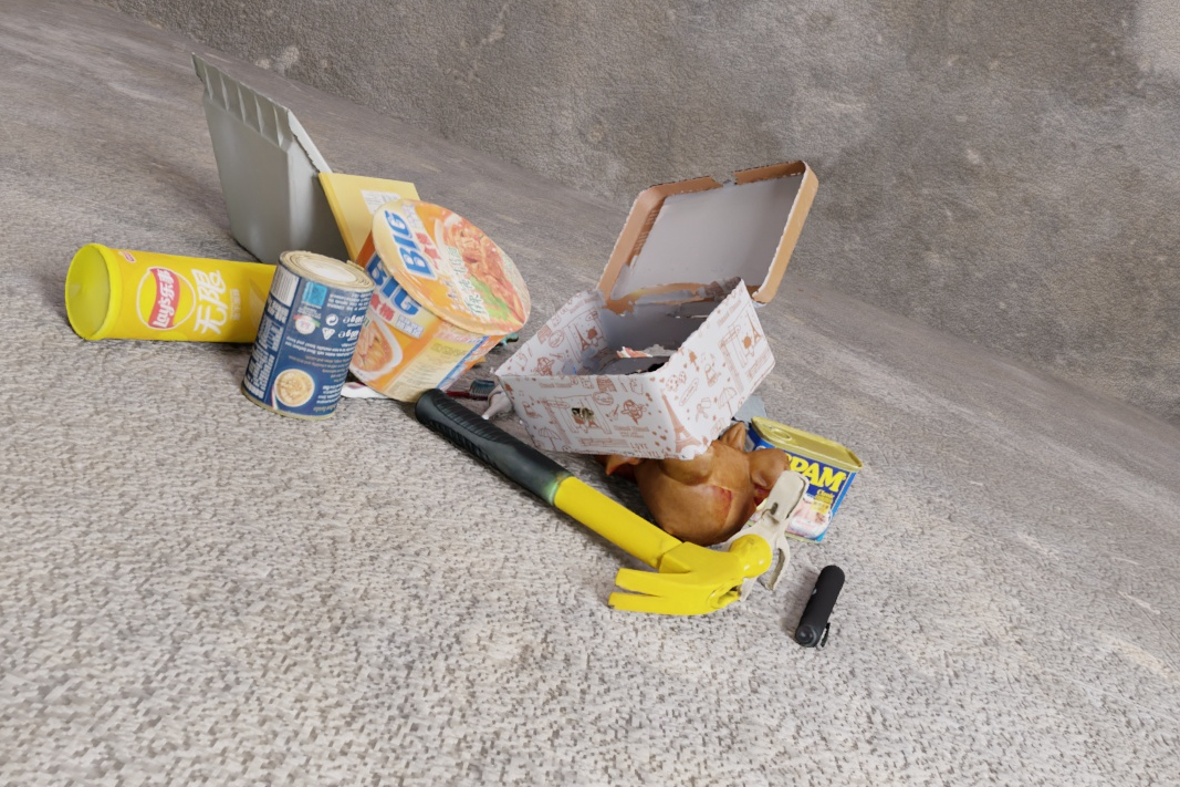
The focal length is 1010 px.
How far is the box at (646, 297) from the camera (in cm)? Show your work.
Opposite edges: (801, 161), (561, 452)
True size across the line of sight: about 30.1 cm
Apparent size = sqrt((801 - 561)^2 + (452 - 161)^2) = 377 px
Distance from the camera = focal length * true size / apparent size = 1010 * 30.1 / 377 = 80.6 cm
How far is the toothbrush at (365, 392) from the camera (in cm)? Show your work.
Opposite edges: (342, 389), (494, 389)
True size across the line of sight: about 13.3 cm
Apparent size = 494 - 342 = 152 px
Distance from the camera = focal length * true size / apparent size = 1010 * 13.3 / 152 = 88.4 cm
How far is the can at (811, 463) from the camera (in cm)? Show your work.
Opposite edges: (747, 429), (861, 468)
True size across the line of sight: about 10.7 cm
Apparent size = sqrt((861 - 747)^2 + (468 - 429)^2) = 120 px
Distance from the camera = focal length * true size / apparent size = 1010 * 10.7 / 120 = 90.1 cm
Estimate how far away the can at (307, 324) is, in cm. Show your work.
Opposite edges: (331, 257), (284, 416)
True size across the line of sight: about 12.6 cm
Apparent size = sqrt((331 - 284)^2 + (416 - 257)^2) = 166 px
Distance from the camera = focal length * true size / apparent size = 1010 * 12.6 / 166 = 76.7 cm
